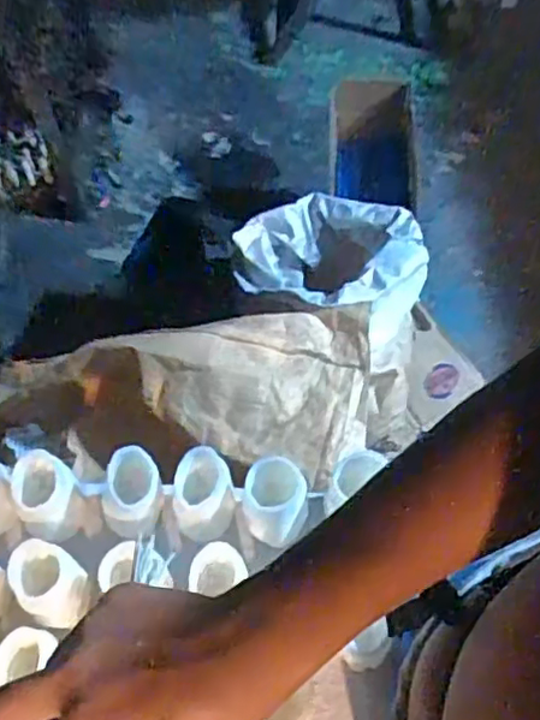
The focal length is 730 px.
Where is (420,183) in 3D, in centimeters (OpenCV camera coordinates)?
(38.5, -43.1, 198.6)

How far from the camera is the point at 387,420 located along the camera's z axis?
1.216 metres

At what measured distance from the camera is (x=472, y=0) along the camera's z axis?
7.666 ft

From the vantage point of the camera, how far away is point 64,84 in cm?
187.8

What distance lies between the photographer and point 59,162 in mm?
1919

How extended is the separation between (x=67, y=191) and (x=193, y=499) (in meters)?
1.364

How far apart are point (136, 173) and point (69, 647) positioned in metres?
1.849

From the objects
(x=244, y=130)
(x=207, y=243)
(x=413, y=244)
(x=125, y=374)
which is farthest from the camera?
(x=244, y=130)

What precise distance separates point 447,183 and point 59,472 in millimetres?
1556

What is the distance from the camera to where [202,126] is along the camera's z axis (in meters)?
2.084

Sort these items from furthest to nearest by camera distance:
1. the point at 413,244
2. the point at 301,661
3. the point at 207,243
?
1. the point at 207,243
2. the point at 413,244
3. the point at 301,661

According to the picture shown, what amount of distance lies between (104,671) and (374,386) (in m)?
0.929

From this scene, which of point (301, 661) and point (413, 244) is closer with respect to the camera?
point (301, 661)

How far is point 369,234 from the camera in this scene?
4.196 ft

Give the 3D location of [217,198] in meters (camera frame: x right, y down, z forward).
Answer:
(-0.151, -0.433, 2.187)

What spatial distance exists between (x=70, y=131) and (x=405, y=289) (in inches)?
44.03

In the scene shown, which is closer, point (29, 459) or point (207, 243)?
point (29, 459)

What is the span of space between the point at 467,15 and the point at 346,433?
185.8 centimetres

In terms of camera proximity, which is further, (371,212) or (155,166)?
(155,166)

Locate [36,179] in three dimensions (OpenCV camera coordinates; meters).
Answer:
(-0.574, -0.421, 1.903)

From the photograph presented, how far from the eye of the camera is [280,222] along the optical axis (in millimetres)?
1330

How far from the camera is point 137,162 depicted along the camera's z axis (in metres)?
2.039

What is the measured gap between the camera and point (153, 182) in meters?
2.073
